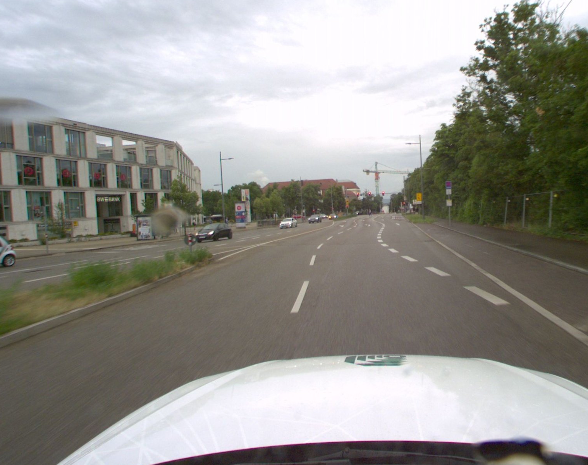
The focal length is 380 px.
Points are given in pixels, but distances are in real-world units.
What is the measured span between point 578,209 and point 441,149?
31.8m

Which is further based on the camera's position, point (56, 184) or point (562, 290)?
point (56, 184)

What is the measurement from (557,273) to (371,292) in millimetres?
4319

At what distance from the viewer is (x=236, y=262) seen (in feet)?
44.8

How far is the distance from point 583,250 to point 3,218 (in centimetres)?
5459

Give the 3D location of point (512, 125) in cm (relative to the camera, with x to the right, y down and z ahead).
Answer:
(1201, -576, 1837)

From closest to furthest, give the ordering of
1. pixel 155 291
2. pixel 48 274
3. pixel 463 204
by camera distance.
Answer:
pixel 155 291 → pixel 48 274 → pixel 463 204

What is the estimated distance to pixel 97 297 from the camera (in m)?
7.98

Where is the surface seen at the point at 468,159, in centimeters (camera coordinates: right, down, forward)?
(2083, -853, 4099)

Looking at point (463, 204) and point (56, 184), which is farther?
point (56, 184)

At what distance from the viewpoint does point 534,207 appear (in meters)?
19.9

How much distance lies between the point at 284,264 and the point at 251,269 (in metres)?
1.28

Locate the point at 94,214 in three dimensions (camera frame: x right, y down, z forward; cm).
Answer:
(-2568, -262, 5709)

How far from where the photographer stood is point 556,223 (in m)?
14.8

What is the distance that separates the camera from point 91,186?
57.2 meters

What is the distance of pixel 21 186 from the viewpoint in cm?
4913

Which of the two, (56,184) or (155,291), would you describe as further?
(56,184)

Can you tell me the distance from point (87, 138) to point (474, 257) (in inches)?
2256

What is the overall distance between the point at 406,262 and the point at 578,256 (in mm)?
4660

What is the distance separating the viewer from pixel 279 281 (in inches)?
358

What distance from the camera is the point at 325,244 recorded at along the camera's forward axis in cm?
1930

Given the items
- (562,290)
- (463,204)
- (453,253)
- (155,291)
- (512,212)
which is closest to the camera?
(562,290)

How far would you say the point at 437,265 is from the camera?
10.1 metres
